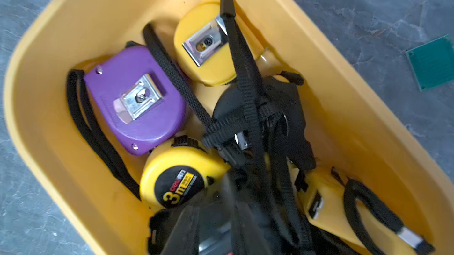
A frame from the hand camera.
**To get the small green square seen at <433, 60> straight ahead of the gripper, up or down in its camera view?**
Move up in the image.

**Suppose you drive the end effector forward by 20 centimeters. Would you still come up short of the small green square seen at <433, 60>?**
No

**I need to center on the small green square seen at <433, 60>. Shift left or right?**
Right, that's it.

